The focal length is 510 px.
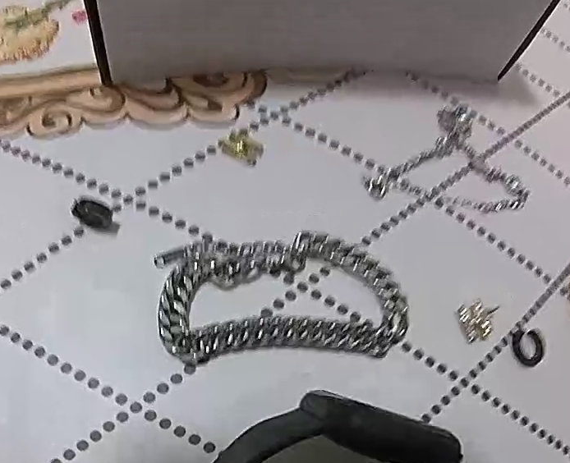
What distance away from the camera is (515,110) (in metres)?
0.224

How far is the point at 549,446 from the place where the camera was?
0.513 ft

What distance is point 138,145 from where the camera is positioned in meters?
0.174

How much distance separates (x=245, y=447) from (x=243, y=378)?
0.109 ft

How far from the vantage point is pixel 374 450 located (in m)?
0.122

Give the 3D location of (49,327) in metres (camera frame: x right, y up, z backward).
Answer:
(-0.072, -0.028, -0.141)

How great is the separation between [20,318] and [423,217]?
14.4cm

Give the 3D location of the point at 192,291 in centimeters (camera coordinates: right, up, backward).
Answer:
(-2.9, -1.9, -15.4)

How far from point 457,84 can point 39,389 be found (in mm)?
213

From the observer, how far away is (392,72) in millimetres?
214

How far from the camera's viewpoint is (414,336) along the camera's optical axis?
0.162 metres

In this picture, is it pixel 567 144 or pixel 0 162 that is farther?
pixel 567 144

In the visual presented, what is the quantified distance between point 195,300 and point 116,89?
91mm

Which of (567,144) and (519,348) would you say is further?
(567,144)

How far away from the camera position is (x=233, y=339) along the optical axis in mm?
149

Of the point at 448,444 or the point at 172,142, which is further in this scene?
the point at 172,142

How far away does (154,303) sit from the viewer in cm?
15.0

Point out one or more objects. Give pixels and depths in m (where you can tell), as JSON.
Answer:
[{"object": "thick silver chain", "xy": [282, 300]}, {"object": "black ring", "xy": [529, 347]}, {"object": "small gold charm", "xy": [475, 321], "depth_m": 0.169}, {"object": "thin silver chain", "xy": [453, 170]}]
